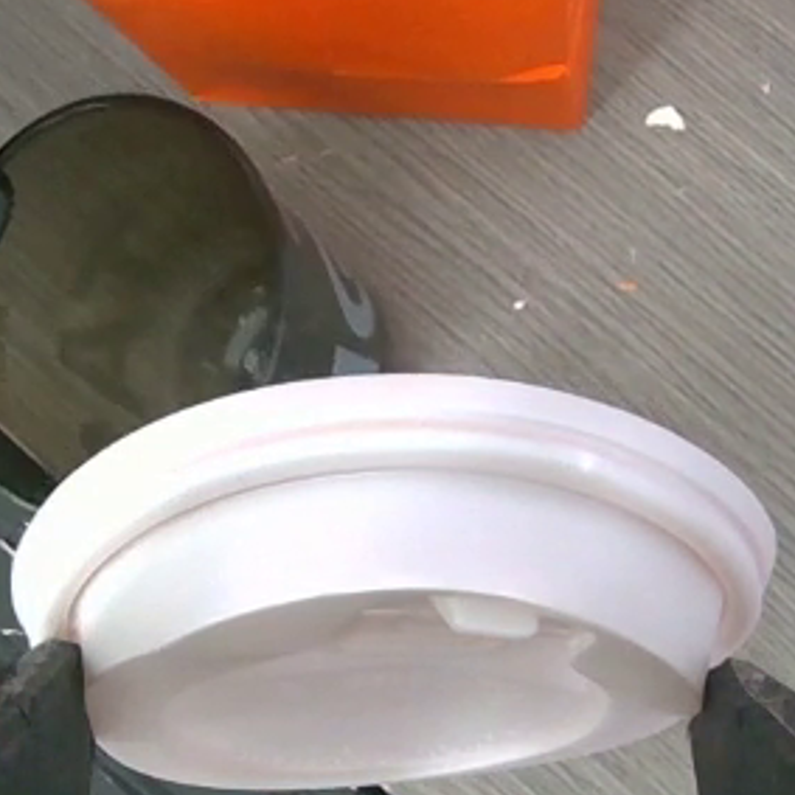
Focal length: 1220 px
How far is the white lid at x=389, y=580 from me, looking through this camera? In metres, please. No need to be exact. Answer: 0.12 m
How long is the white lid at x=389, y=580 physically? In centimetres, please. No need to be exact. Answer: 9 cm
